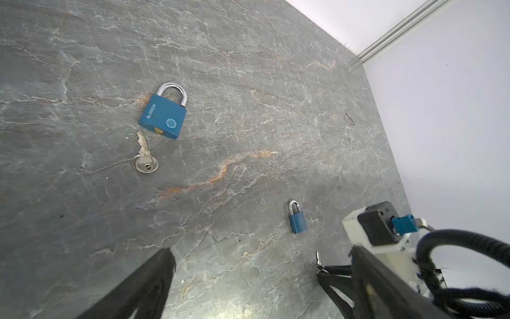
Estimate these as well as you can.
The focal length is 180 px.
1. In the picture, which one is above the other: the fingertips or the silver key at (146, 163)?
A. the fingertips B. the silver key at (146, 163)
B
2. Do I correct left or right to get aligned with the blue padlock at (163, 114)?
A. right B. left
B
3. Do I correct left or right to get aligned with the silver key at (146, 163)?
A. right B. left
B
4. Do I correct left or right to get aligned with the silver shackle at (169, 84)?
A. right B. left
B
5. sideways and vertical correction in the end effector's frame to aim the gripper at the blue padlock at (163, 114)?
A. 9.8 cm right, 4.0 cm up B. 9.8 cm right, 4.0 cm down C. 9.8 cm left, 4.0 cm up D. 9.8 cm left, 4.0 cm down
C
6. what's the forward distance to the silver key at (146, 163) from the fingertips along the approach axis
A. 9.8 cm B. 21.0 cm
A
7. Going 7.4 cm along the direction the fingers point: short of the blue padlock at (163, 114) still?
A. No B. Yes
B
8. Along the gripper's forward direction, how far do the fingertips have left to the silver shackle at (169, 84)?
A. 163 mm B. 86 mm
A
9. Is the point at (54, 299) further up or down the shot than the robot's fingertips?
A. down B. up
A
